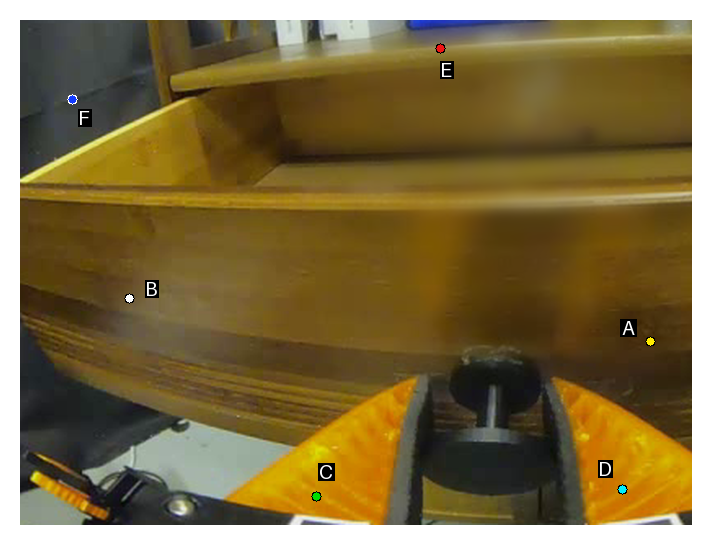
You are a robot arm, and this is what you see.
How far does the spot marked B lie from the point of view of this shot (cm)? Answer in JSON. {"result_cm": 21.0}
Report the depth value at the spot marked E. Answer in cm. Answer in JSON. {"result_cm": 29.1}
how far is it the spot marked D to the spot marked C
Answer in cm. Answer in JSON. {"result_cm": 5.9}
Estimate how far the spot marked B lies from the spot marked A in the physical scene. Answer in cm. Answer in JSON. {"result_cm": 19.2}
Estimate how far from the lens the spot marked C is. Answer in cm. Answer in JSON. {"result_cm": 9.9}
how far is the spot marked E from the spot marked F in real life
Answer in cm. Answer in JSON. {"result_cm": 83.5}
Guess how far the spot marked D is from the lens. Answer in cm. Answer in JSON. {"result_cm": 8.7}
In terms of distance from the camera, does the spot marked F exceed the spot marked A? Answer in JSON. {"result": true}
